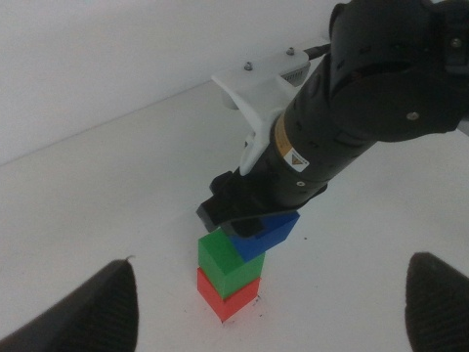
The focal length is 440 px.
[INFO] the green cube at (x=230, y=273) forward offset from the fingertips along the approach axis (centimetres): 26.2
